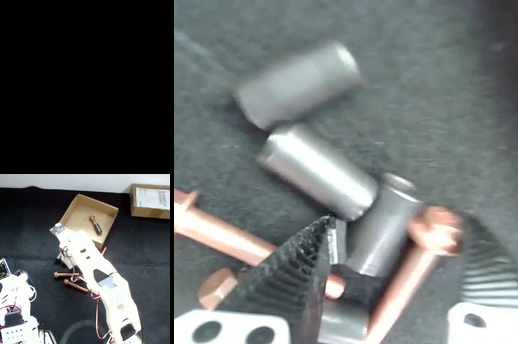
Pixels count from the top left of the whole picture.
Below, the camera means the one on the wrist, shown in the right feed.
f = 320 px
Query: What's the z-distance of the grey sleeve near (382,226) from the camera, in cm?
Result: 11.6 cm
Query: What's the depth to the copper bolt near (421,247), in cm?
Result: 11.7 cm
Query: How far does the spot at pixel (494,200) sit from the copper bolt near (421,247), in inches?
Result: 1.4 in
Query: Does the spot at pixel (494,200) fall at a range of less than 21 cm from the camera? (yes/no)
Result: yes
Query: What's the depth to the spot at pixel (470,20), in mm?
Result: 99 mm
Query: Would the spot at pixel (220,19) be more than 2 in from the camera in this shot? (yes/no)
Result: yes
